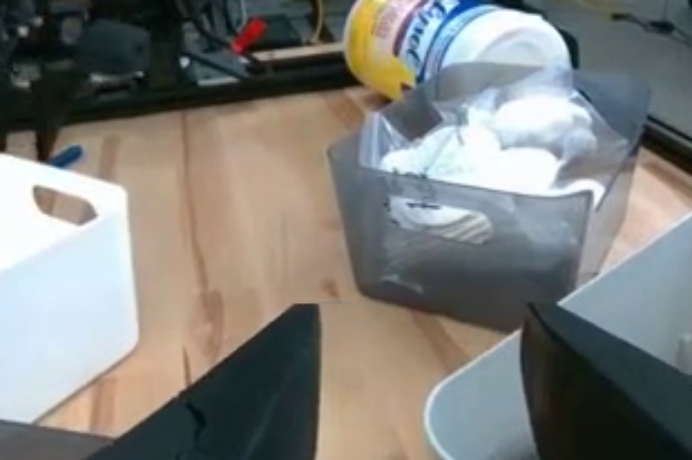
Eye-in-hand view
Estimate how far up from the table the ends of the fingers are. 0.164m
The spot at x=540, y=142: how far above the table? 0.056m
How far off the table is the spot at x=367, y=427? 0.000m
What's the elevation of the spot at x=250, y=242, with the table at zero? 0.000m
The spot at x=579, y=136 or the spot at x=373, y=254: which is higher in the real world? the spot at x=579, y=136
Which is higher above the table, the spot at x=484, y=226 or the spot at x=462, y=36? the spot at x=462, y=36
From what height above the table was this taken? 0.232m
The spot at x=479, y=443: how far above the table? 0.058m
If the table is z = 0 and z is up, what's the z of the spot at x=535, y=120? 0.067m
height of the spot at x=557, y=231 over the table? 0.063m
